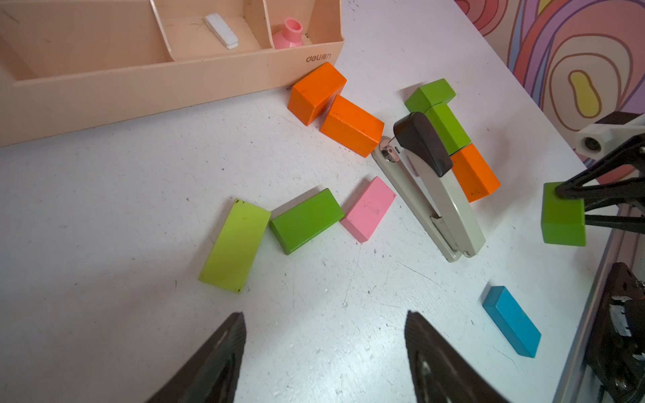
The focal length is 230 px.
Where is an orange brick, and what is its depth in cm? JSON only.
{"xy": [314, 91], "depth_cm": 22.1}
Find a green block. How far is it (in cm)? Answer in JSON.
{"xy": [227, 266], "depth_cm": 15.7}
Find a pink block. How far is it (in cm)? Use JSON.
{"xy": [363, 217], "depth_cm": 20.8}
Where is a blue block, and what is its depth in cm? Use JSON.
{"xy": [520, 332], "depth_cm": 22.6}
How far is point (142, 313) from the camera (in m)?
0.144
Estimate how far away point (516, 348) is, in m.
0.230
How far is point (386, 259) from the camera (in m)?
0.218
